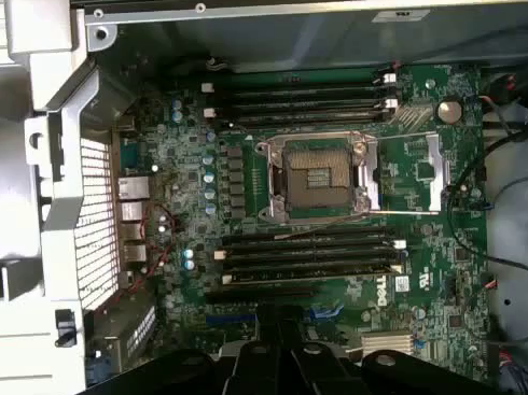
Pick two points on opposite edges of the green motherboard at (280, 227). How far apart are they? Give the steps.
Real size ≈ 25.8 cm
Opposite edges: (142, 233), (446, 222)
Size in the image = √((446 - 142)² + (233 - 222)²) = 304 px
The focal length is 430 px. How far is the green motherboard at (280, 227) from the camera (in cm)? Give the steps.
Distance = focal length · real size / size in the image = 430 · 25.8 / 304 = 36.5 cm
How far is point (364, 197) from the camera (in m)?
0.355
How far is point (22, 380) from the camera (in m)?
0.380
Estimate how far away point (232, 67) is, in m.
0.343
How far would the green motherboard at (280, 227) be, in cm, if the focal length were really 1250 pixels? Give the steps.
Distance = focal length · real size / size in the image = 1250 · 25.8 / 304 = 106.1 cm
